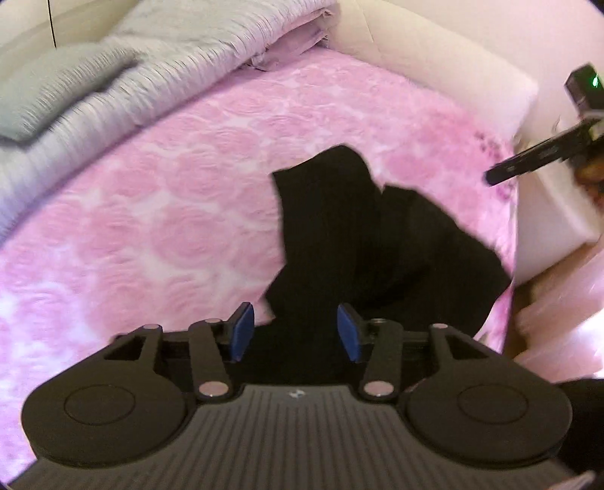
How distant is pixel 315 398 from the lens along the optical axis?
0.198 ft

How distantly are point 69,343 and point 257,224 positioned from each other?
0.341 metres

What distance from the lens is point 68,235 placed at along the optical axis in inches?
14.13

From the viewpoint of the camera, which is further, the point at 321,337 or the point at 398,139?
the point at 398,139

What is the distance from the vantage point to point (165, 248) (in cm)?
38.3

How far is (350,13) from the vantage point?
814 millimetres

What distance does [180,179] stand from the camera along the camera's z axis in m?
0.453

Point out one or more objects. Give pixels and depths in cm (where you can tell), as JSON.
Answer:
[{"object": "pink rose-patterned bedspread", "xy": [170, 211], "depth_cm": 41.7}, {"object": "grey striped duvet", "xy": [113, 75], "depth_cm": 41.7}, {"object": "black garment", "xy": [381, 241]}]

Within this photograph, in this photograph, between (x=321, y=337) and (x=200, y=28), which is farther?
(x=200, y=28)

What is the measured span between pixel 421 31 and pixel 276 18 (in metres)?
0.554

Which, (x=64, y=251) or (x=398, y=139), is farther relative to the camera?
(x=398, y=139)

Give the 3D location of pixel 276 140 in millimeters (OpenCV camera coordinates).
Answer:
(-46, -216, 540)

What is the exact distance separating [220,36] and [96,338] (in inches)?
29.02

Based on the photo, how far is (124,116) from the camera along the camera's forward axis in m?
0.435

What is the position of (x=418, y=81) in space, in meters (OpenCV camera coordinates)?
(0.469, -0.654, 0.895)

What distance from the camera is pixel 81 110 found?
14.30 inches

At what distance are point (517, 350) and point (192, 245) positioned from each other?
4.220 ft

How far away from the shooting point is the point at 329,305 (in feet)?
1.174
